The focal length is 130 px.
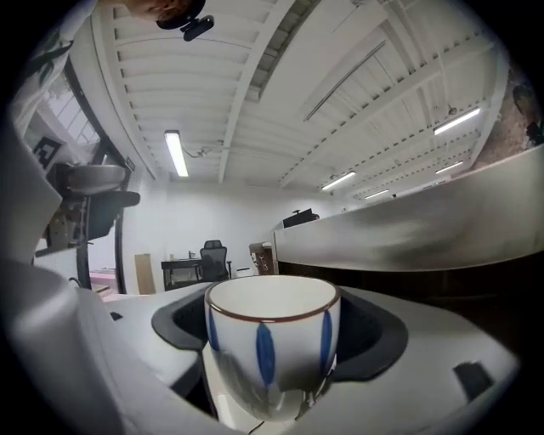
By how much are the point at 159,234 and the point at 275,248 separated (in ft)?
10.561

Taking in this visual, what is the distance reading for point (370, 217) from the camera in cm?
11.9

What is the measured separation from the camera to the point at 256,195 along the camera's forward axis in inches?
145.16

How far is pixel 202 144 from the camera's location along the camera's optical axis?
2.001 m

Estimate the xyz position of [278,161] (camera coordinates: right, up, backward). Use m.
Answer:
(0.102, 1.412, -2.990)

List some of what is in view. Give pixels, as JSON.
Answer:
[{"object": "white cup", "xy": [272, 341]}]

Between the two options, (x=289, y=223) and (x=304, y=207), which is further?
(x=304, y=207)

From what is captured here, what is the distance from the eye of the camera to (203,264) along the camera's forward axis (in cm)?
216.1

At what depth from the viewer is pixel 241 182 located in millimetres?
3565

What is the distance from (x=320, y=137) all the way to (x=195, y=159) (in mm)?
2643

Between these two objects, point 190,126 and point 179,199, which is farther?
point 179,199

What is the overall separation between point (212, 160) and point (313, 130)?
213.4 centimetres

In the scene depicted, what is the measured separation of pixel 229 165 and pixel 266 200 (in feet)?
4.889

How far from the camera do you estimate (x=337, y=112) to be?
163.1cm

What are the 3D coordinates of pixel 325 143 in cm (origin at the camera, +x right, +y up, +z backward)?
(107.3, 158.3, -233.1)

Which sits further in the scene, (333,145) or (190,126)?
(333,145)

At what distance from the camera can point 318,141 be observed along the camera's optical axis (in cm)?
236.6

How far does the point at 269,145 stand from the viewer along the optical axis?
237.8 centimetres
